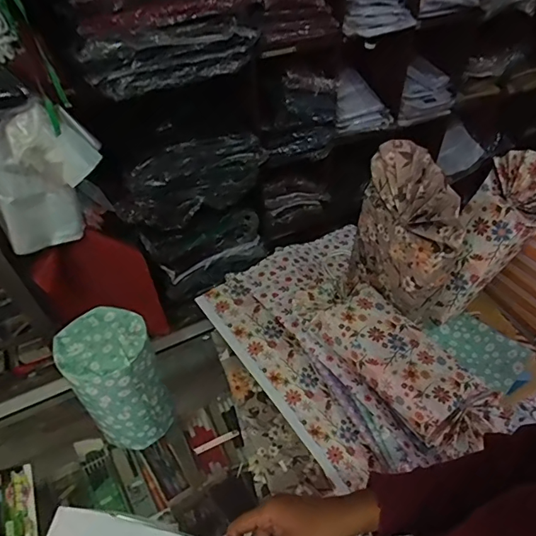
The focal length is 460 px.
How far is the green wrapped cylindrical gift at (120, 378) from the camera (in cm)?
62.9
